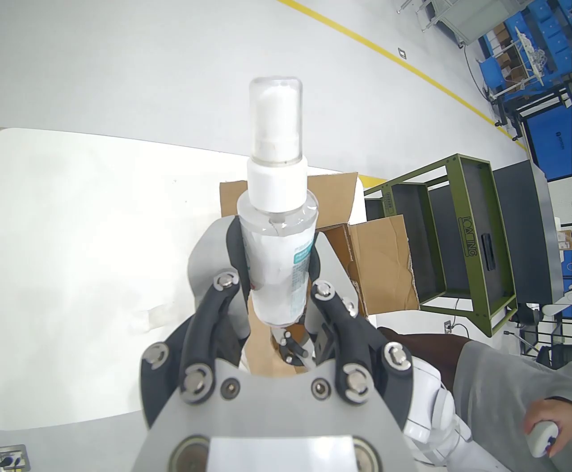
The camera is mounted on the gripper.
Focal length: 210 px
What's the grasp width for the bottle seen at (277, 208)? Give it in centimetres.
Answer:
~3.9 cm.
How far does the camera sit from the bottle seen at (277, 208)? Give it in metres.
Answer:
~0.093 m.
